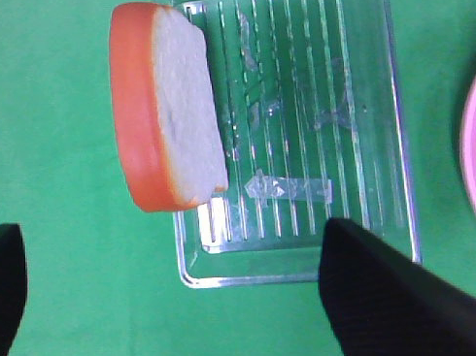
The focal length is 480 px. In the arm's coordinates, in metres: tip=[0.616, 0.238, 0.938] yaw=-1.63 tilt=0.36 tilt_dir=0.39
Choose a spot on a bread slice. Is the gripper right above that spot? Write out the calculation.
Bread slice: at (169, 145)
Spot straight below the gripper: (204, 185)
Error right in the picture ≈ -0.012 m
Error up in the picture ≈ 0.022 m
Picture right, in the arm's axes = (cos(yaw), sin(yaw)) = (cos(-1.63), sin(-1.63)) = (-0.059, -0.998)
Picture up, in the arm's axes = (-sin(yaw), cos(yaw)) = (0.998, -0.059)
Move = error right * picture right + error up * picture up = -0.012 * (-0.059, -0.998) + 0.022 * (0.998, -0.059) = (0.023, 0.011) m
Target = tip + move = (0.616, 0.238) + (0.023, 0.011) = (0.639, 0.249) m
Length of the move = sqrt(0.023^2 + 0.011^2) = 0.025 m
Lined up (within 0.02 m)? 0.025 >= 0.02, so no
